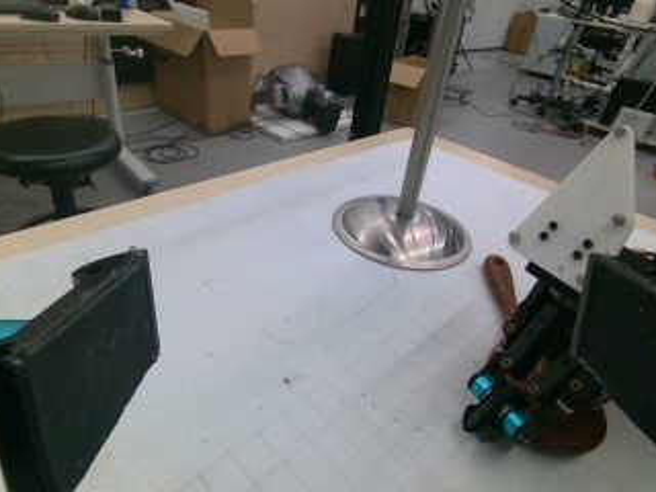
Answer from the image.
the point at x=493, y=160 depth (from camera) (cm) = 71.2
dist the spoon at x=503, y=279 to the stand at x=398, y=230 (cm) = 11.2
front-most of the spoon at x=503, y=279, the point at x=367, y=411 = point at x=367, y=411
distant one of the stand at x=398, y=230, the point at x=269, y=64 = point at x=269, y=64
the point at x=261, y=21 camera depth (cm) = 263.7
